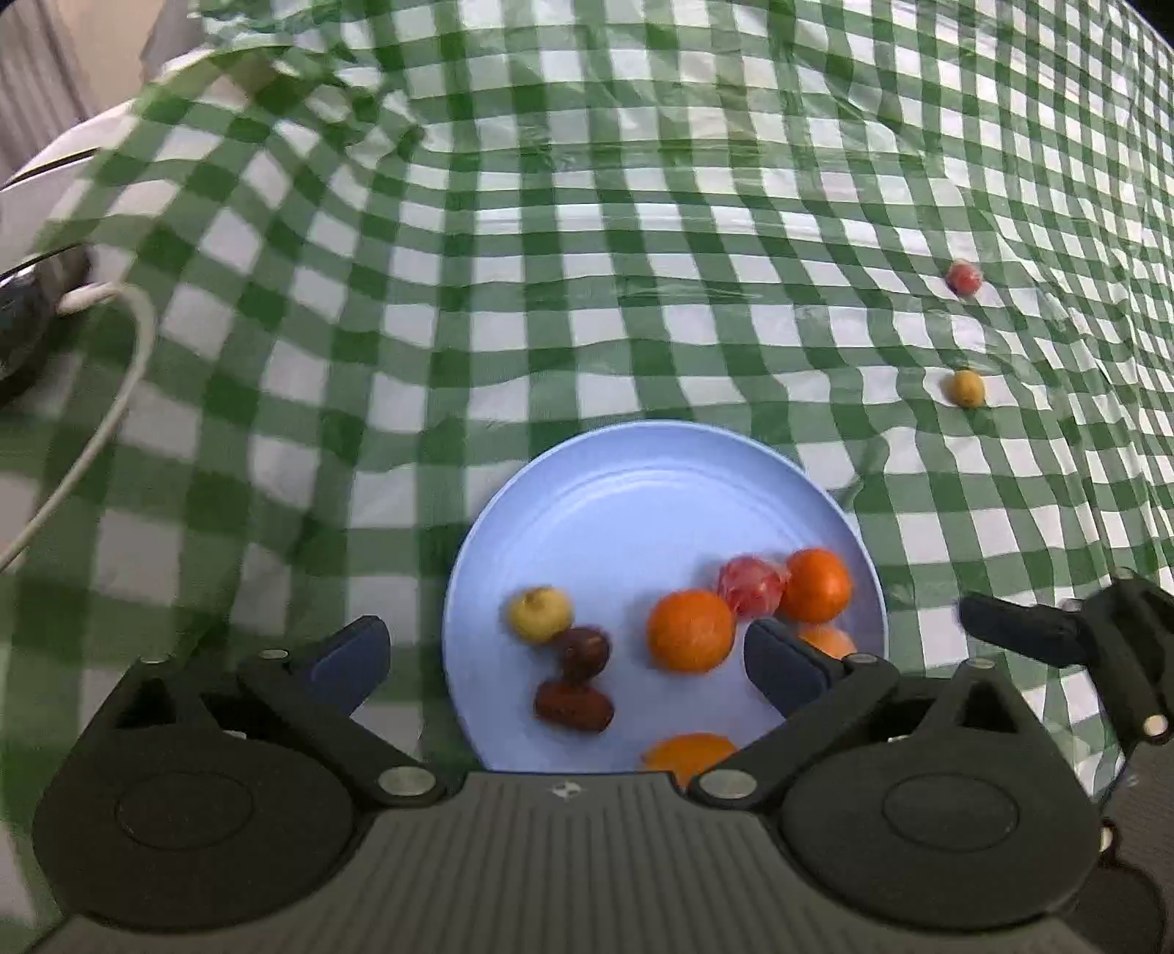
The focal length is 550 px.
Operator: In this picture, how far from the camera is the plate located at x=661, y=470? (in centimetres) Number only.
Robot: 26.9
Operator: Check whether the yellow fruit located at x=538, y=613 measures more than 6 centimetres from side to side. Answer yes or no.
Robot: no
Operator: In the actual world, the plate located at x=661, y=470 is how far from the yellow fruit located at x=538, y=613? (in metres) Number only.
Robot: 0.096
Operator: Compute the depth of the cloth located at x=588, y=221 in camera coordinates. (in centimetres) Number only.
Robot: 37.9
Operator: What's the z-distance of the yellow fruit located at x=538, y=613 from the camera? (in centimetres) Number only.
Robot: 22.1
